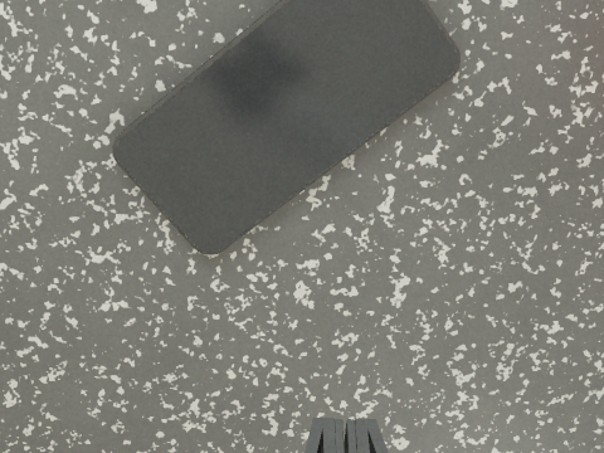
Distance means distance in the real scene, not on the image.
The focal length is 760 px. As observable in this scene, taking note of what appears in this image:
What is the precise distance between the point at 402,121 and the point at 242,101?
0.239 ft

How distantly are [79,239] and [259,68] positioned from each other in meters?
0.12

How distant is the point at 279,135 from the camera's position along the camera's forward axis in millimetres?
333

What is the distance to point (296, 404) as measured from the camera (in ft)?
1.29

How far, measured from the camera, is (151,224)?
1.155 feet

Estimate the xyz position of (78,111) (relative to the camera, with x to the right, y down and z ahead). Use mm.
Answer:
(-99, -51, 331)

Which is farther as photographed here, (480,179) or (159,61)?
(480,179)

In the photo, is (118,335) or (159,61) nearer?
(159,61)

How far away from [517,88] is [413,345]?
13.5 centimetres

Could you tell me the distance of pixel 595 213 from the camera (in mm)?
365

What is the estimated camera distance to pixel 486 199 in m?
0.36

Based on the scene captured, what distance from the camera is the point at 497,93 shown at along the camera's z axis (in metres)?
0.34

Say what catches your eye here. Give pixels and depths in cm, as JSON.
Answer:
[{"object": "phone", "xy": [282, 110], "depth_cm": 32.9}]

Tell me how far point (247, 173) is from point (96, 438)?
167 mm

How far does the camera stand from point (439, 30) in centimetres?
32.2

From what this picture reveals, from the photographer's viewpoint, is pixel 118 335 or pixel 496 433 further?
pixel 496 433

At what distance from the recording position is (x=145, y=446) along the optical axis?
39.5 cm

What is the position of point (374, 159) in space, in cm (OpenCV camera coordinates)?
(3.3, -3.1, 34.8)
